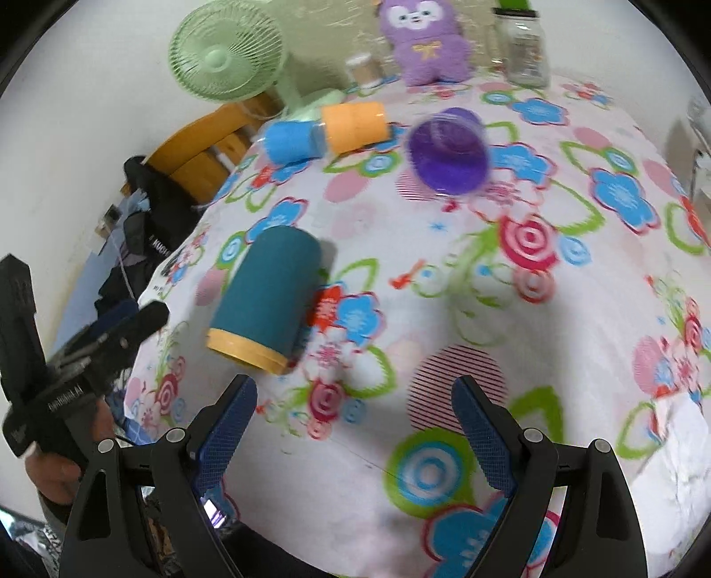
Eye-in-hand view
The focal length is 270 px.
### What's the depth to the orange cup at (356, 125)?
26.2 centimetres.

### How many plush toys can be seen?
Just one.

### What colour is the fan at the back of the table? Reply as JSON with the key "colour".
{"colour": "green"}

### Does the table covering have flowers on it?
Yes, it does.

